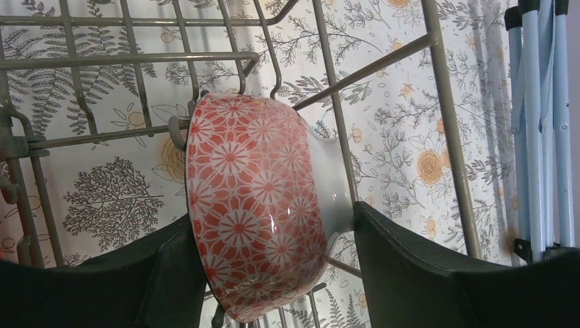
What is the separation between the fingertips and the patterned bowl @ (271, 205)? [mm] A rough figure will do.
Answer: roughly 43 millimeters
